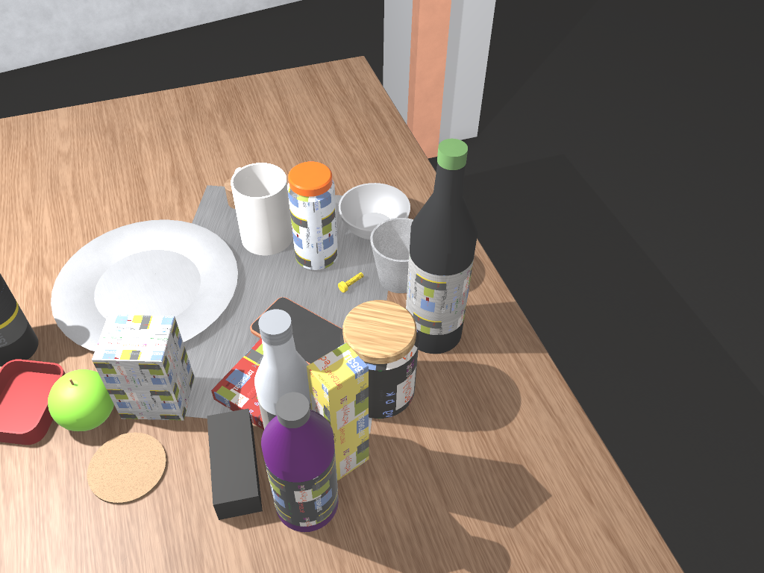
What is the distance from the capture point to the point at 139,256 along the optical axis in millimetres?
1019

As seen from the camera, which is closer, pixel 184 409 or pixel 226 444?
pixel 226 444

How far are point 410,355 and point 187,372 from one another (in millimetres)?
278

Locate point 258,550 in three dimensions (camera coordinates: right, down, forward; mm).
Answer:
(-130, 278, 744)

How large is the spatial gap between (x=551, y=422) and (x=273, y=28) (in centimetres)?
278.7

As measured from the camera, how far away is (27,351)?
895 millimetres

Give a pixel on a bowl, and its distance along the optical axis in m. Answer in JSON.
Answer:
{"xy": [371, 207], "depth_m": 1.086}

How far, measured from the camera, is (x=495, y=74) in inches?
116.92

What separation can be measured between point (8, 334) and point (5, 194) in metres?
0.352

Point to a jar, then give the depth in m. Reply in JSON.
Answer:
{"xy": [385, 353], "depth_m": 0.760}

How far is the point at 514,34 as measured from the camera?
3192mm

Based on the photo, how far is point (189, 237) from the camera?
1035mm

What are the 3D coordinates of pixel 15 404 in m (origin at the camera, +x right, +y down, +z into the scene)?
(-0.443, 0.143, 0.854)

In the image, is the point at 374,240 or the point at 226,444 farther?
the point at 374,240

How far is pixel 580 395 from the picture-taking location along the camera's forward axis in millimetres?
1921

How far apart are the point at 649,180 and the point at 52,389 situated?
2232mm

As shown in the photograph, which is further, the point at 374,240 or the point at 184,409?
the point at 374,240

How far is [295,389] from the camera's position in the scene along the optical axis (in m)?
0.700

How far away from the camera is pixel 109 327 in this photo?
0.783 m
